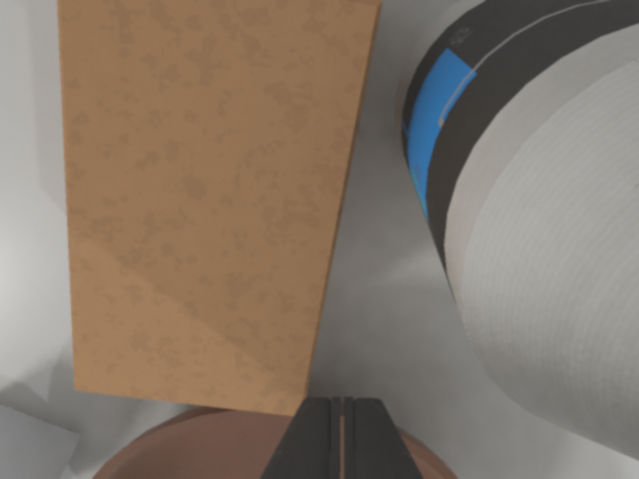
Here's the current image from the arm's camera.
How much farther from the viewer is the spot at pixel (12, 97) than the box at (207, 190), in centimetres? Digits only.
3.5
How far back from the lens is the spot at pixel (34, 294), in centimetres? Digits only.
16.3
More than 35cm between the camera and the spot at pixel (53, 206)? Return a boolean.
false
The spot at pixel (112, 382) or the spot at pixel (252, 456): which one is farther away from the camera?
spot at pixel (252, 456)
